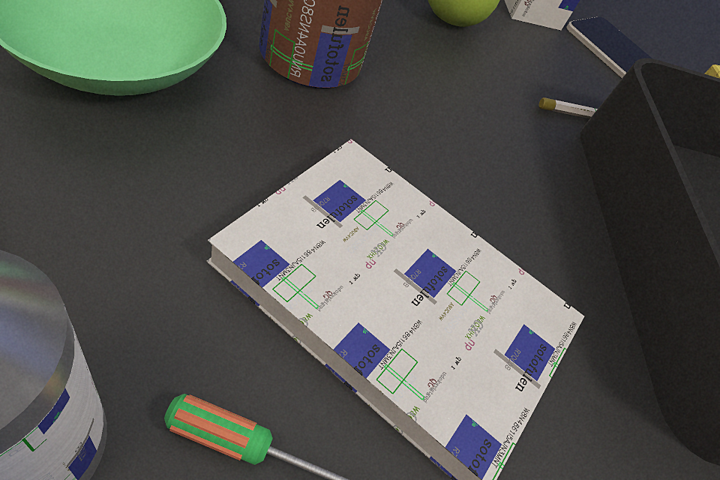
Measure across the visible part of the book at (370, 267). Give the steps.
Real size ≈ 19.5 cm
Opposite edges: (280, 188), (532, 410)
Size in the image = √((532 - 280)² + (410 - 188)²) = 336 px
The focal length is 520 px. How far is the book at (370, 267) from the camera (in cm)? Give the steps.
Depth = focal length · real size / size in the image = 520 · 19.5 / 336 = 30.2 cm
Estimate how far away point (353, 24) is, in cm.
38.3
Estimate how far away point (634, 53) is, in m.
0.602
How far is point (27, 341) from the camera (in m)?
0.147
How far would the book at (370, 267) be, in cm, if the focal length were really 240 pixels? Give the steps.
Depth = focal length · real size / size in the image = 240 · 19.5 / 336 = 13.9 cm
